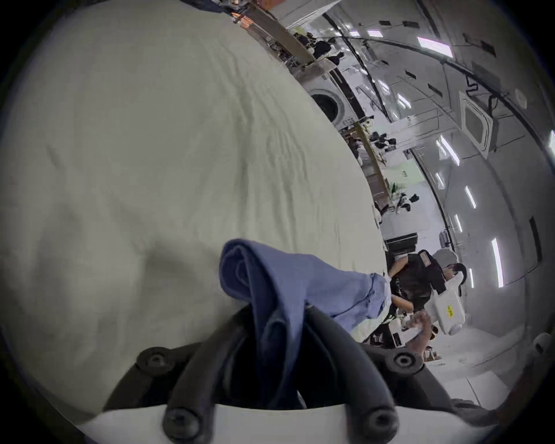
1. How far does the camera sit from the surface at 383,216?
439.8 cm
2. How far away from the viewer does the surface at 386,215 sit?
437.8 cm
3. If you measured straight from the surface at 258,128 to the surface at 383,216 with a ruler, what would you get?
530.1 cm
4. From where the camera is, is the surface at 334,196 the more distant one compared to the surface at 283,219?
Yes
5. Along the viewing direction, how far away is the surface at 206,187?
14.3 cm
